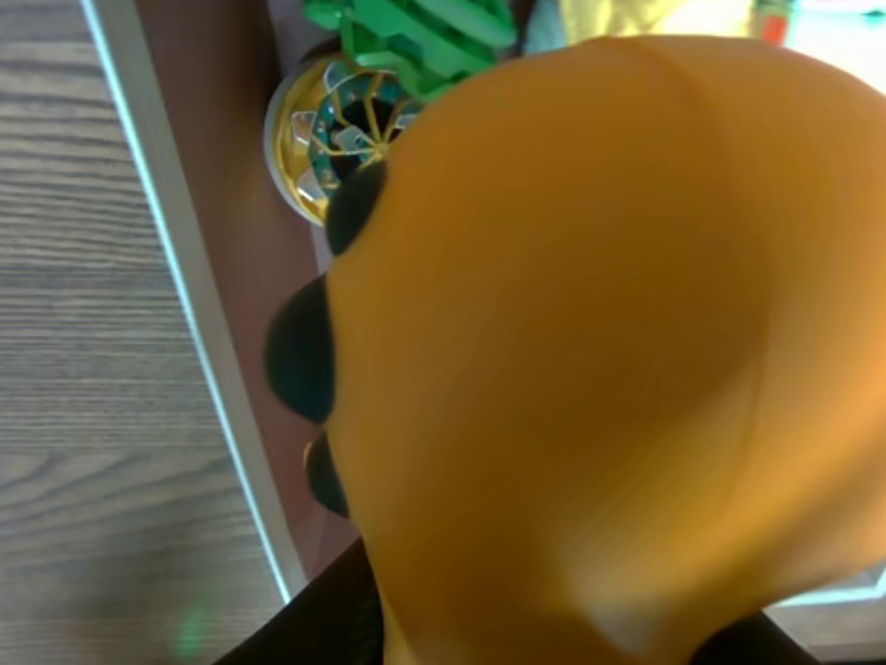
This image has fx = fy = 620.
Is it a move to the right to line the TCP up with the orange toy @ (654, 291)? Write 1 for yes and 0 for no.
1
